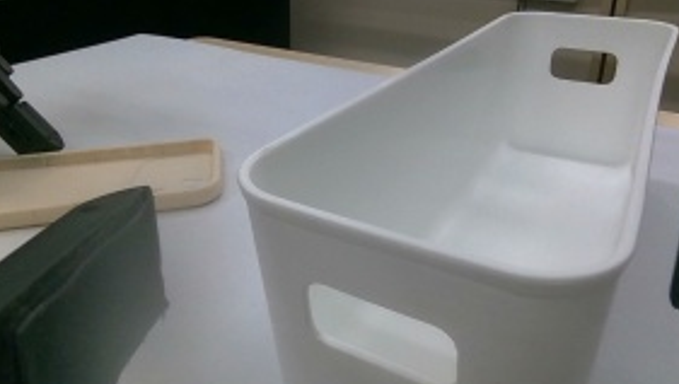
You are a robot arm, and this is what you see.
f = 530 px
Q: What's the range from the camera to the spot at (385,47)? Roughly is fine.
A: Somewhere near 172 cm.
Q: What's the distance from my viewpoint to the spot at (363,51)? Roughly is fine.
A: Roughly 178 cm.
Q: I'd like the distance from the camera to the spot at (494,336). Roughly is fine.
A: Depth: 11 cm.
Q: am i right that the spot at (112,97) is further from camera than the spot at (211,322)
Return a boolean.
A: true
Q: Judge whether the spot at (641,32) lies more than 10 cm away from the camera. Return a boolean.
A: true
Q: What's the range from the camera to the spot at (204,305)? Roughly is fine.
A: 24 cm.
